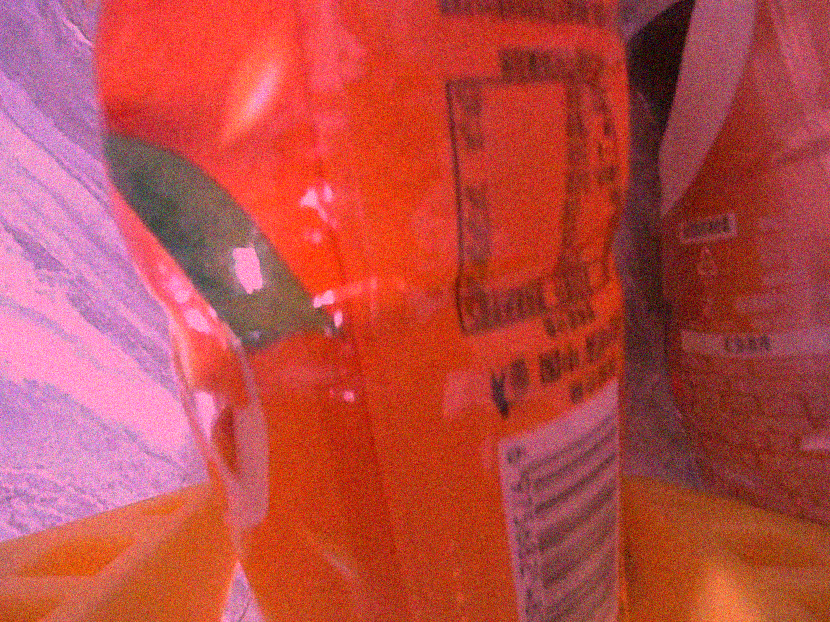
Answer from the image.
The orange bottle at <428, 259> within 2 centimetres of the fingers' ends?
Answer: No.
